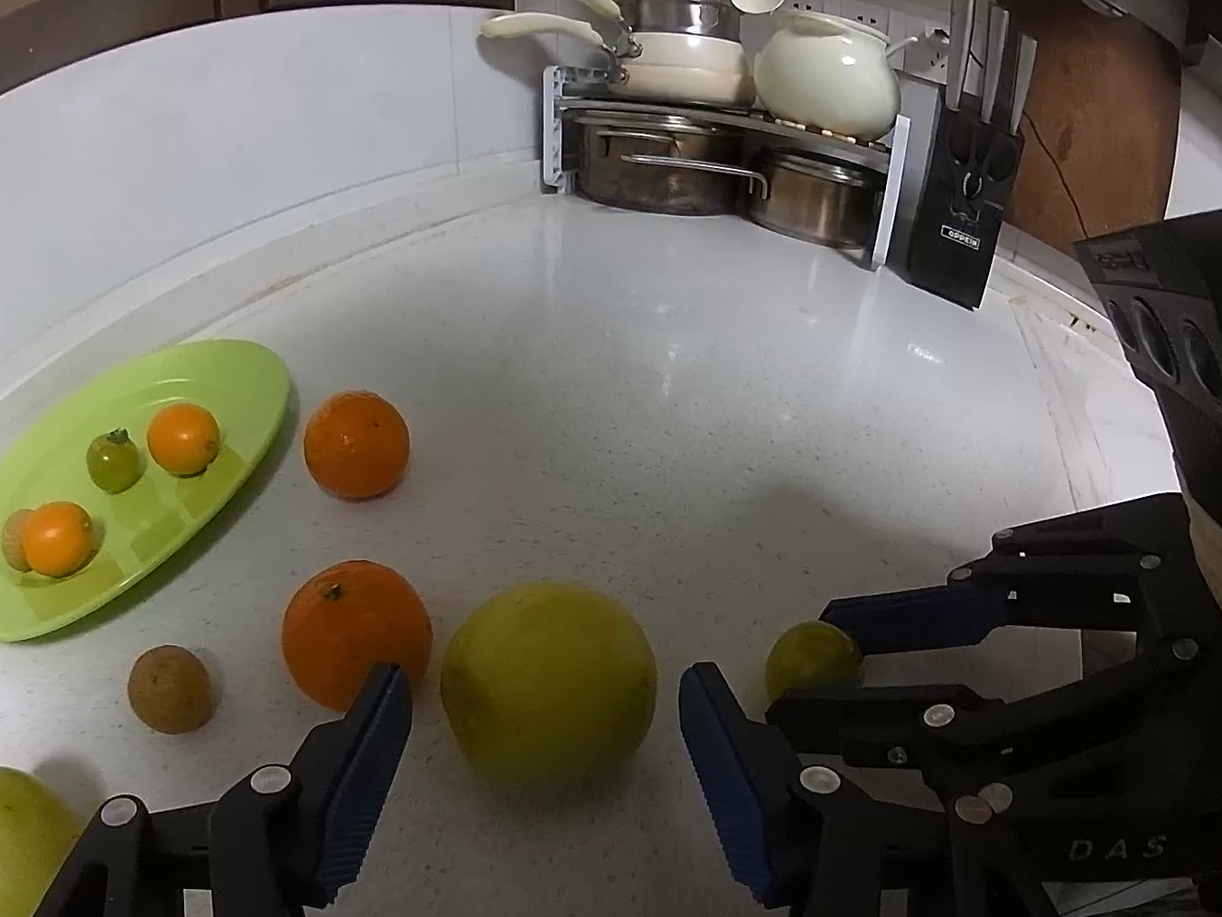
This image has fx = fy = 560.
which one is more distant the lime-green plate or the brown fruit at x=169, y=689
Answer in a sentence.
The lime-green plate is deeper.
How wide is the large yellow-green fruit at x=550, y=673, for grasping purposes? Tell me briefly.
47 mm wide.
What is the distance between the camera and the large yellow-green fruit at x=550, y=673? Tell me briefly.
Roughly 107 mm.
